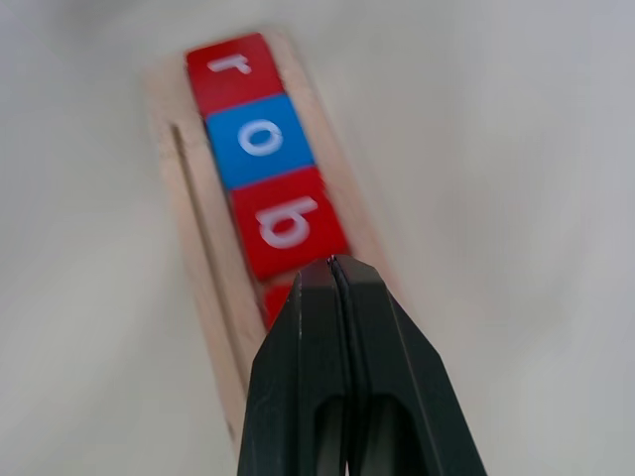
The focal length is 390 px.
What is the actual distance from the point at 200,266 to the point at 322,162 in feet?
0.17

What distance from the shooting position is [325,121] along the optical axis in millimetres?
143

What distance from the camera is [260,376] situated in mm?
62

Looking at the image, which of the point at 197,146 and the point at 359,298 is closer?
the point at 359,298

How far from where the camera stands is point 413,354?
0.07 meters

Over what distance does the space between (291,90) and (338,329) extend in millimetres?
105

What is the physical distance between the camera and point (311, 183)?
0.415ft

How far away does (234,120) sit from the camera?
0.448 feet

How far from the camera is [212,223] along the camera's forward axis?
0.13 m

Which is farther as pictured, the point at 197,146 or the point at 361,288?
the point at 197,146

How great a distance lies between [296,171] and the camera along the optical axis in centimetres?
12.8

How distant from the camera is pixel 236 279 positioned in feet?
0.39

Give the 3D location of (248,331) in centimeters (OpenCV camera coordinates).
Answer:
(-1.8, 2.7, 11.2)

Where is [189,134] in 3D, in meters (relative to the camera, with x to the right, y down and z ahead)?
(-0.044, -0.037, 0.140)

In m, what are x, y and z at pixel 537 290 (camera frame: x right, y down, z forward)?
(0.075, 0.017, 0.129)

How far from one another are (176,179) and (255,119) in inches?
1.35

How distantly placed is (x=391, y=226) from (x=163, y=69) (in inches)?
4.30

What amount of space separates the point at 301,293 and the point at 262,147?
7.4cm

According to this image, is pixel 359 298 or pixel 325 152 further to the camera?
pixel 325 152

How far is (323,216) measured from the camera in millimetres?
122

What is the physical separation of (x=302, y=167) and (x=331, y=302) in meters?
0.07
